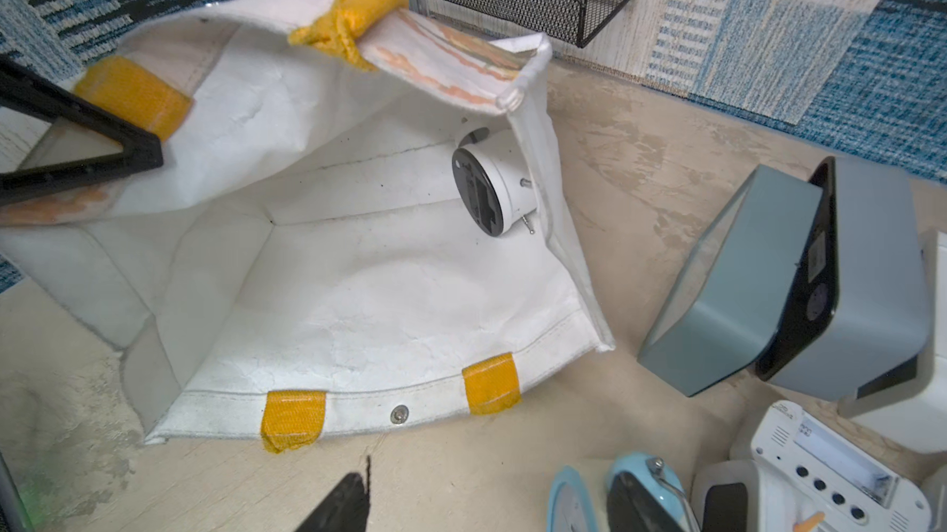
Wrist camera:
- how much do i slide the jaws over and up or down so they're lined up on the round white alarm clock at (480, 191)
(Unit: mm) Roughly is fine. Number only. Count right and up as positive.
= [-10, 22]
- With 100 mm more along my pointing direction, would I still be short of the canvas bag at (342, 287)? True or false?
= true
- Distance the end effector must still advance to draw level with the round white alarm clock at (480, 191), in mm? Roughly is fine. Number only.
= 255
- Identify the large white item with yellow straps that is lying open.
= It is a white bag with yellow straps.
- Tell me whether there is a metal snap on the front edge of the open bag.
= Yes, there is a metal snap on the bag's front edge.
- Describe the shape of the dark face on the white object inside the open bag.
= The dark face is round.
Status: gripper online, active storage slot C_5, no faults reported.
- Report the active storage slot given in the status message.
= The active storage slot is C_5.
